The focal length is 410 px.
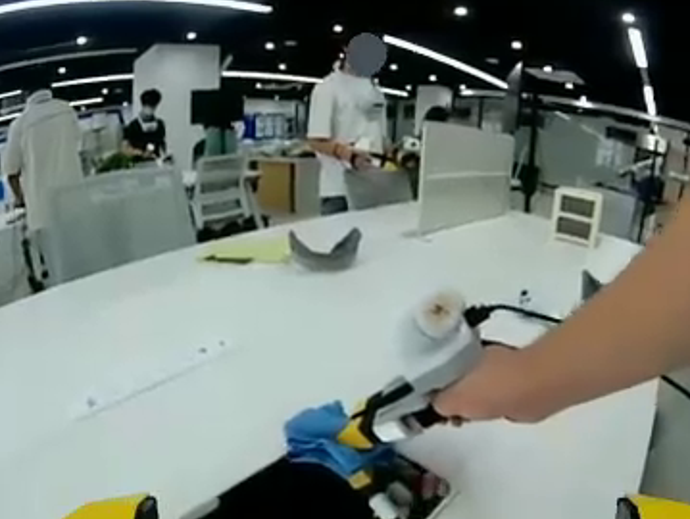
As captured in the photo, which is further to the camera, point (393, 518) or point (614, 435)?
point (614, 435)

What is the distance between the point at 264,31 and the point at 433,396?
20.528 feet

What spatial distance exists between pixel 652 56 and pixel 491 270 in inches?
198.71

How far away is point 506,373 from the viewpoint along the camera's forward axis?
289 mm

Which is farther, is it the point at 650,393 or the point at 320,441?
the point at 650,393

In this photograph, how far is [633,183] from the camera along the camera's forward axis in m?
4.54

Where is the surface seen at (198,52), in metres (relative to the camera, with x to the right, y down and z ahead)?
(-2.287, -3.276, 5.500)

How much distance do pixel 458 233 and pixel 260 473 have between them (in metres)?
1.16

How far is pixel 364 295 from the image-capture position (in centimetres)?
82.6

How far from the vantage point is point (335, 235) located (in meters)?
1.27

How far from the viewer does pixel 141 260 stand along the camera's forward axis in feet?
3.61

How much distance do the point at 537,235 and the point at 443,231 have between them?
39.6 cm

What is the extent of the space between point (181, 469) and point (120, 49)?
6678 mm

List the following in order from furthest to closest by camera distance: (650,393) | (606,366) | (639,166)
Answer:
(639,166) > (650,393) > (606,366)

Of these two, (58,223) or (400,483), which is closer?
(400,483)

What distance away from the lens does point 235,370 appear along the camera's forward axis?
0.55 m

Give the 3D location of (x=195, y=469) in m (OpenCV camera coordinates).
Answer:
(-0.163, 0.214, 0.368)

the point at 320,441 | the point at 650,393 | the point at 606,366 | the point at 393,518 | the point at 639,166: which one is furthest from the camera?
the point at 639,166

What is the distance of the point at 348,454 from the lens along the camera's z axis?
37.8 centimetres

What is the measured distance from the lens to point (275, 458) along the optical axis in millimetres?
392

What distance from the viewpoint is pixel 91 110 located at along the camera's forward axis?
5470 mm

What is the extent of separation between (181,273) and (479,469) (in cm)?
81.4

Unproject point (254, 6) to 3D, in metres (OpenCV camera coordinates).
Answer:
(-1.118, -3.063, 4.137)
